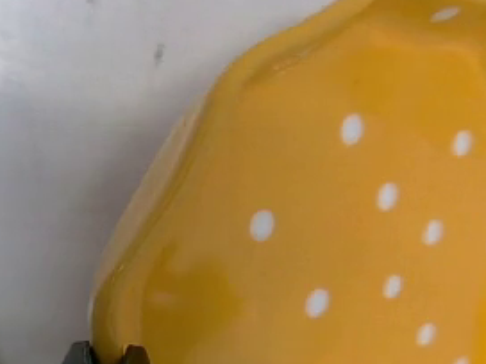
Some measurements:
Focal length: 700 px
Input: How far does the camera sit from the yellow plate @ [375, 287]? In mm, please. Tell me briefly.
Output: Looks like 213 millimetres.
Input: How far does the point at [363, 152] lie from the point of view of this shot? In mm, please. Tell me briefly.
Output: 201 millimetres, roughly.
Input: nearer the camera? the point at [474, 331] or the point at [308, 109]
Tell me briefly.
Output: The point at [308, 109] is nearer the lens.
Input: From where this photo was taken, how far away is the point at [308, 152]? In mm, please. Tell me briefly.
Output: 190 millimetres.
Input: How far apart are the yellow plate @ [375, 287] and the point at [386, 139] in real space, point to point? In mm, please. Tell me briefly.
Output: That's roughly 44 millimetres.
